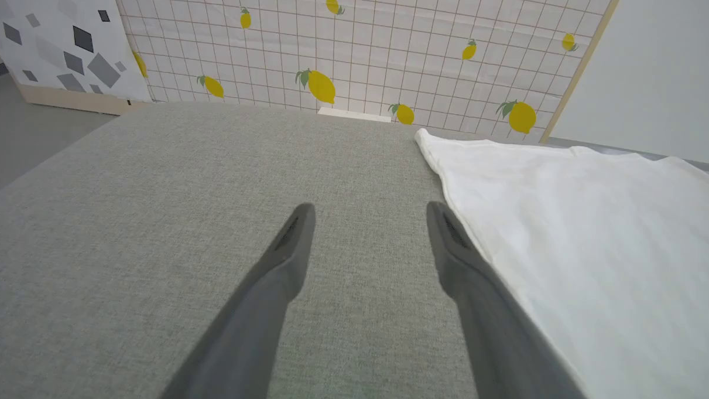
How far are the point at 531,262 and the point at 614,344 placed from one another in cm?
6.2

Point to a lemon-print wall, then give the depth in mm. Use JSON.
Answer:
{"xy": [367, 49], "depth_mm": 766}

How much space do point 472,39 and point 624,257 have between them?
27.02 inches

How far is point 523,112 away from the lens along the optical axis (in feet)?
2.670

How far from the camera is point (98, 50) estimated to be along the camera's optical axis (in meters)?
0.873

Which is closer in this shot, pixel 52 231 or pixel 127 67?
pixel 52 231

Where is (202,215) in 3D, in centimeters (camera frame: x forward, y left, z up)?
(22.1, 11.6, -1.2)

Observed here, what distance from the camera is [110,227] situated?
210 millimetres

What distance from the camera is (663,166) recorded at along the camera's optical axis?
13.61 inches

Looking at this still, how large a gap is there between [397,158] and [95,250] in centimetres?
25.6

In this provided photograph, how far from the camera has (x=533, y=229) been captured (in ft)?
0.729

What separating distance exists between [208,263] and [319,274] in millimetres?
73

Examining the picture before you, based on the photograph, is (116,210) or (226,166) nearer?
(116,210)

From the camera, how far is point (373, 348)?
15.6 cm

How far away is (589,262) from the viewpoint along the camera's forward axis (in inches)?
7.93

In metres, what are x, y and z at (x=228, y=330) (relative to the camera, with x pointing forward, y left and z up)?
(0.066, 0.029, -0.030)

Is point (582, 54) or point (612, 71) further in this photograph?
point (612, 71)

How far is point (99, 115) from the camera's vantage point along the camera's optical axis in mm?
1045
